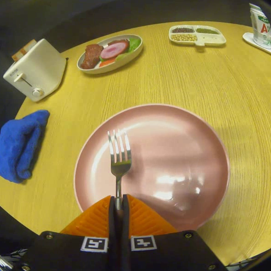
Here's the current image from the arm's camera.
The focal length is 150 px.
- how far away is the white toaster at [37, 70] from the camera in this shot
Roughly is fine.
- 29cm.
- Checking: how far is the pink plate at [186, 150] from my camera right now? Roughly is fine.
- 18cm.
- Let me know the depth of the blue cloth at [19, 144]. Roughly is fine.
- 24cm.
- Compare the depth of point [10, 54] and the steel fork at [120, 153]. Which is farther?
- Point [10, 54].
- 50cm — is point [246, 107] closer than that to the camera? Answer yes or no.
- Yes.
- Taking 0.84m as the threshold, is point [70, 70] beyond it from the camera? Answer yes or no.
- No.
